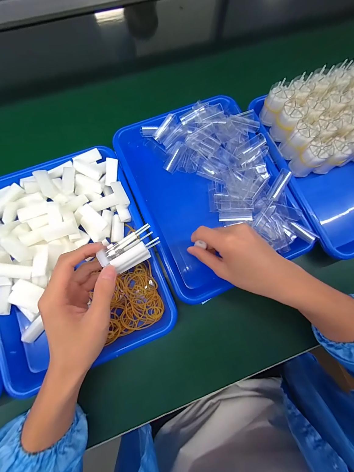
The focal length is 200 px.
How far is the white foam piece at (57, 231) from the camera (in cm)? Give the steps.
Opposite edges: (42, 236), (76, 225)
Physical size ≈ 5.4 cm
Apparent size = √((76 − 42)² + (236 − 225)²) = 36 px
Distance from the camera = focal length × physical size / apparent size = 200 × 5.4 / 36 = 30.0 cm
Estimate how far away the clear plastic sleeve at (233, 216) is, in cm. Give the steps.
Opposite edges: (218, 216), (252, 215)
Physical size ≈ 5.7 cm
Apparent size = √((252 − 218)² + (216 − 215)²) = 34 px
Distance from the camera = focal length × physical size / apparent size = 200 × 5.7 / 34 = 33.5 cm
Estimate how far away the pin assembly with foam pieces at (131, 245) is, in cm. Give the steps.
Opposite edges: (104, 267), (157, 237)
Physical size ≈ 7.5 cm
Apparent size = √((157 − 104)² + (267 − 237)²) = 61 px
Distance from the camera = focal length × physical size / apparent size = 200 × 7.5 / 61 = 24.6 cm
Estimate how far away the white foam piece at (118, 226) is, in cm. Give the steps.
Opposite edges: (117, 214), (115, 242)
Physical size ≈ 4.6 cm
Apparent size = √((117 − 115)² + (242 − 214)²) = 28 px
Distance from the camera = focal length × physical size / apparent size = 200 × 4.6 / 28 = 32.9 cm
